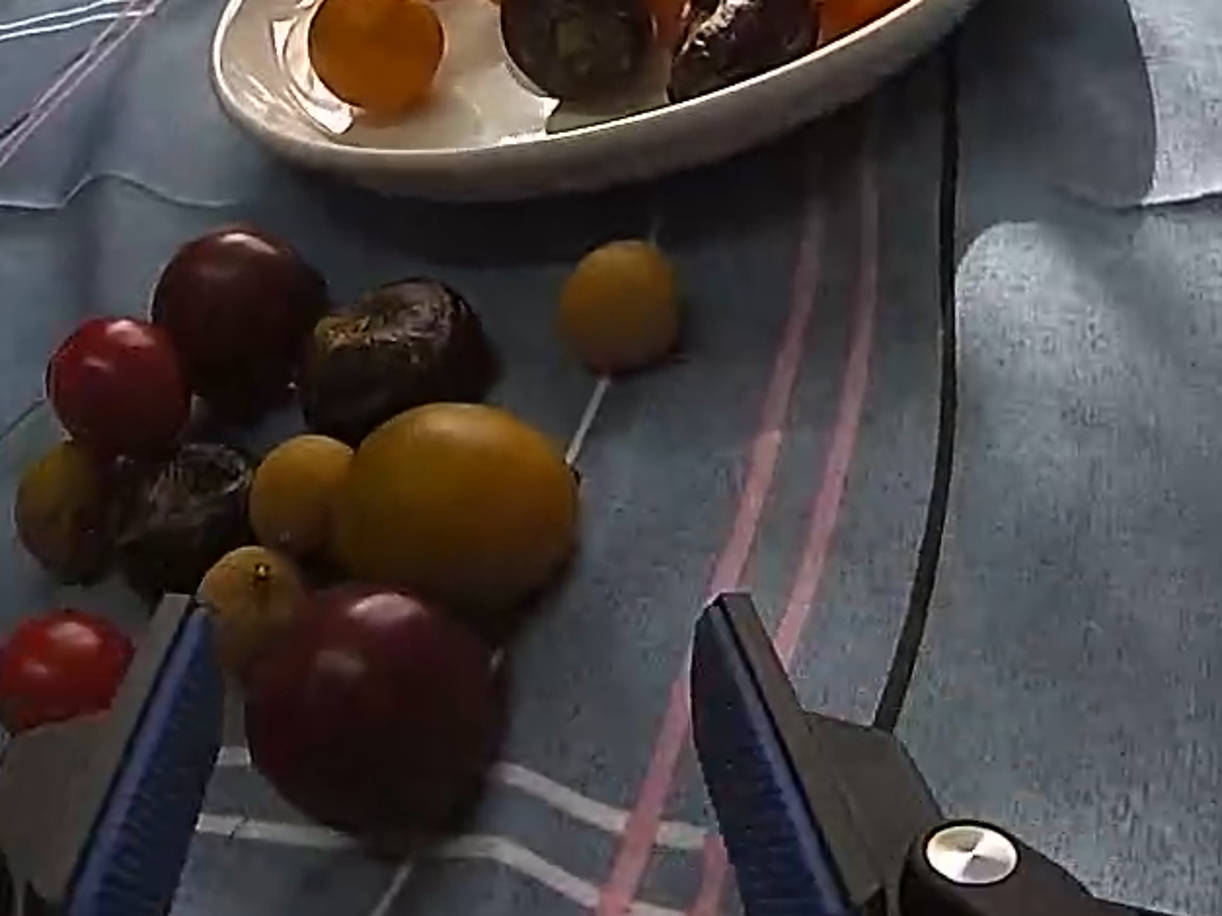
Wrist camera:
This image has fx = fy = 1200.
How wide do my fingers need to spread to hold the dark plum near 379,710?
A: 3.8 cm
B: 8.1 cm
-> A
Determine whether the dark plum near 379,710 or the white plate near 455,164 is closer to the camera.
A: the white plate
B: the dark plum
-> B
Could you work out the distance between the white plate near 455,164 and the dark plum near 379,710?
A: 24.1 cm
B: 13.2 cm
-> B
